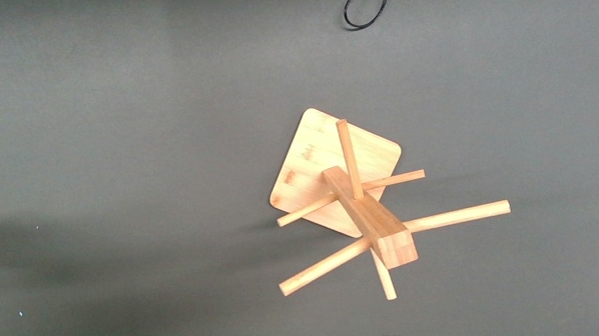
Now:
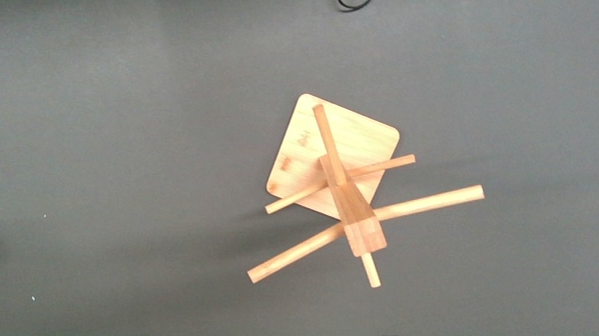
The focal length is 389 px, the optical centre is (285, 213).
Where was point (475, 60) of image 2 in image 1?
[473, 80]
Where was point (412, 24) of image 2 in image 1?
[414, 44]
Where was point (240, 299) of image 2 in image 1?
[240, 313]
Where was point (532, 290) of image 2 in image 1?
[524, 302]
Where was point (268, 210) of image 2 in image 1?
[280, 223]
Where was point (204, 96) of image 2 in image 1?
[209, 108]
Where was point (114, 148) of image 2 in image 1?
[115, 158]
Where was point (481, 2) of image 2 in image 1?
[478, 26]
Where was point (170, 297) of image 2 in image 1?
[168, 311]
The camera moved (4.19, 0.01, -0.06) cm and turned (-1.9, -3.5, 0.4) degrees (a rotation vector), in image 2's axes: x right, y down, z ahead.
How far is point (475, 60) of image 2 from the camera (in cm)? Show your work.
Same point in image 1: (473, 80)
Lens distortion: small
Without the rotation = (473, 80) rotated by (1.9, 3.5, -0.4) degrees = (505, 59)
Disparity in x = 505 - 475 = 30 px
Pixels from centre = 505 - 285 = 220 px
Depth = (focal length * move right - pixels from centre * move ahead) / disparity = (389 * 4.19 - 220 * (-0.06)) / 30 = (1629.91 - (-13.2)) / 30 = 1643.11 / 30 = 54.8 cm
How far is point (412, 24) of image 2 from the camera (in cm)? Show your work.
Same point in image 1: (414, 44)
Lens distortion: small
Without the rotation = (414, 44) rotated by (1.9, 3.5, -0.4) degrees = (442, 23)
Disparity in x = 442 - 412 = 30 px
Pixels from centre = 442 - 285 = 157 px
Depth = (focal length * move right - pixels from centre * move ahead) / disparity = (389 * 4.19 - 157 * (-0.06)) / 30 = (1629.91 - (-9.42)) / 30 = 1639.33 / 30 = 54.6 cm
